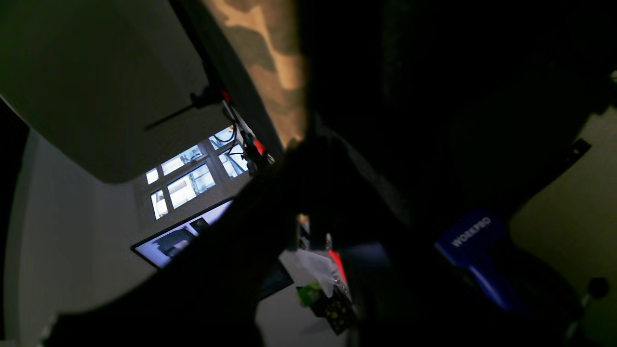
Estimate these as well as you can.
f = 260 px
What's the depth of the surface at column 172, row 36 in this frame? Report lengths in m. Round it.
~0.7 m.
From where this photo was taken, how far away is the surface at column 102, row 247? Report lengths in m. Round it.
~2.1 m.
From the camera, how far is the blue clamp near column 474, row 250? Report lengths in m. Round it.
~0.2 m.
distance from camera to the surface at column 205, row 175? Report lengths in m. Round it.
~2.7 m.
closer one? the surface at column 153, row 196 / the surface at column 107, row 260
The surface at column 107, row 260.
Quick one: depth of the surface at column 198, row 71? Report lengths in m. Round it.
~0.7 m.
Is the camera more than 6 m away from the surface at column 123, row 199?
Nope.
